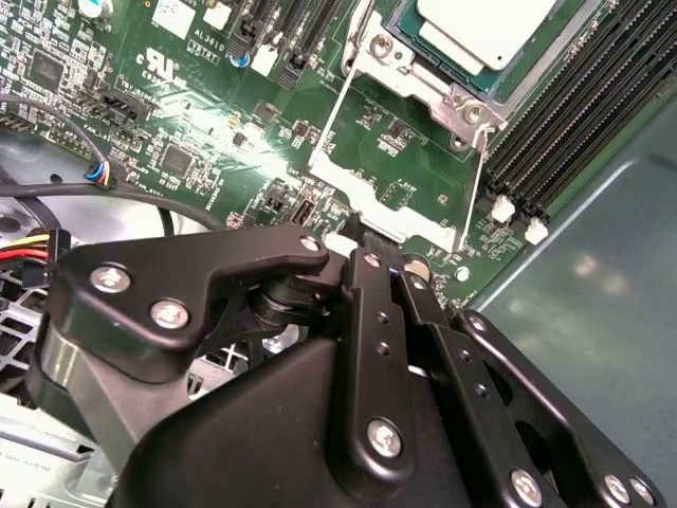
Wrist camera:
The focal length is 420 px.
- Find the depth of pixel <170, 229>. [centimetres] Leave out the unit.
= 20.7
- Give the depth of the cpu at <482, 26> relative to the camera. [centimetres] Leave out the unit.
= 15.1
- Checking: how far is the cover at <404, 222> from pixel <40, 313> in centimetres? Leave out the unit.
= 17.2
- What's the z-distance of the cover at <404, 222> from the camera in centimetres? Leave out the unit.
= 19.8
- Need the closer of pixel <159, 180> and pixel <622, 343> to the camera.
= pixel <622, 343>
